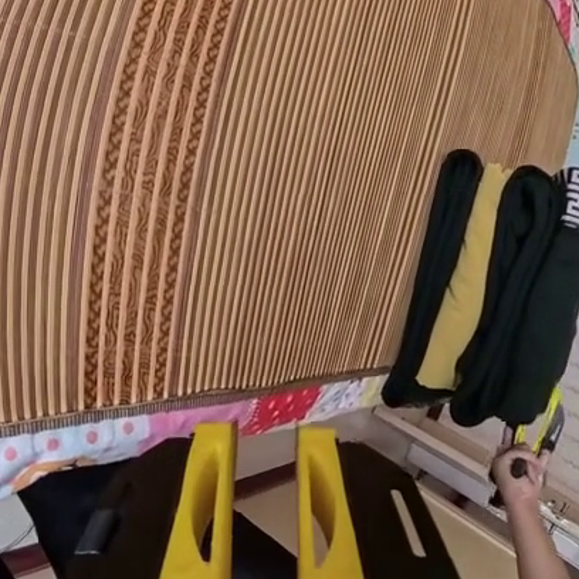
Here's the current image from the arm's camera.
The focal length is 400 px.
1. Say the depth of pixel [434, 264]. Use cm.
Approximately 40.1 centimeters
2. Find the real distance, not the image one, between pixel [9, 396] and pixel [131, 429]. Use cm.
Approximately 7.1 centimeters
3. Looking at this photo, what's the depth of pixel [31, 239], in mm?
Approximately 154 millimeters
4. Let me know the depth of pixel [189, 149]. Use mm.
Approximately 202 millimeters
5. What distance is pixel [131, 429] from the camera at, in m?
Approximately 0.200 meters
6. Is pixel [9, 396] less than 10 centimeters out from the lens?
No
